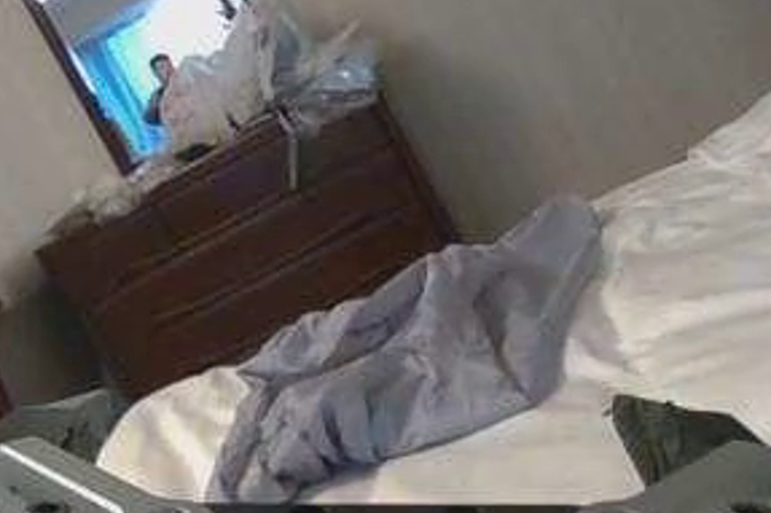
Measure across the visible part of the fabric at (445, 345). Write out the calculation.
Real size ≈ 47.1 cm
Opposite edges: (224, 444), (585, 284)
Size in the image = √((585 - 224)² + (444 - 284)²) = 395 px
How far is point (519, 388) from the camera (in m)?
1.043
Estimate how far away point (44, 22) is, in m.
3.589
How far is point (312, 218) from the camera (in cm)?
315.9
